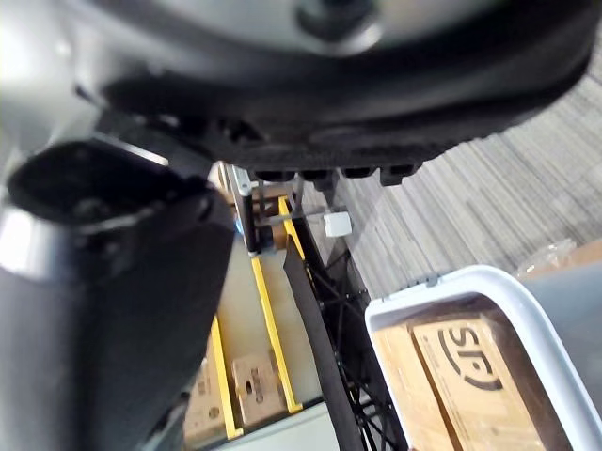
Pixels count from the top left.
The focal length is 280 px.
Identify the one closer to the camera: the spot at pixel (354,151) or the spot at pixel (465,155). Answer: the spot at pixel (354,151)
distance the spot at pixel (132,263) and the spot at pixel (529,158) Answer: about 98.7 centimeters
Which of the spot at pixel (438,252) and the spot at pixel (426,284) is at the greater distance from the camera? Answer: the spot at pixel (438,252)
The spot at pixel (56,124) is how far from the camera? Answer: about 5.0 centimeters
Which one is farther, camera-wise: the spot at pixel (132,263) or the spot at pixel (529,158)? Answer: the spot at pixel (529,158)
